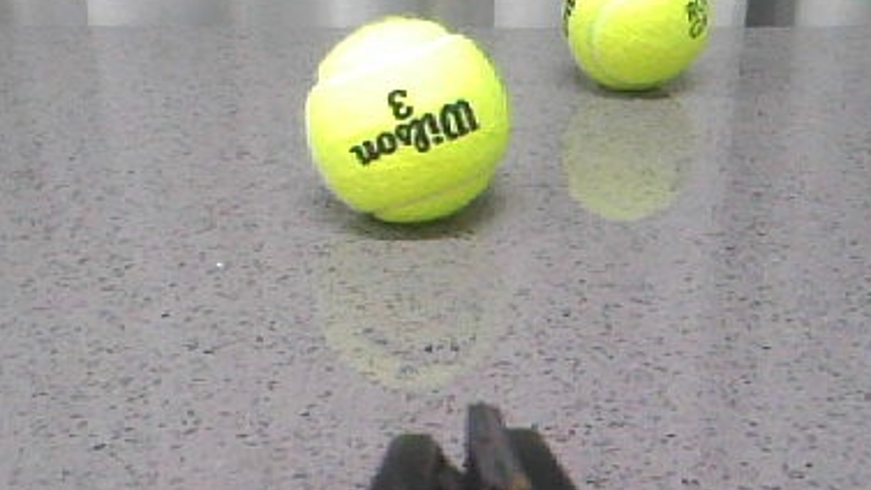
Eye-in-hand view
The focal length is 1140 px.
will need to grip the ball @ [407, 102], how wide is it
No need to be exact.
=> 6 centimetres.
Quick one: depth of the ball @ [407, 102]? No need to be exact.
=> 35 centimetres.
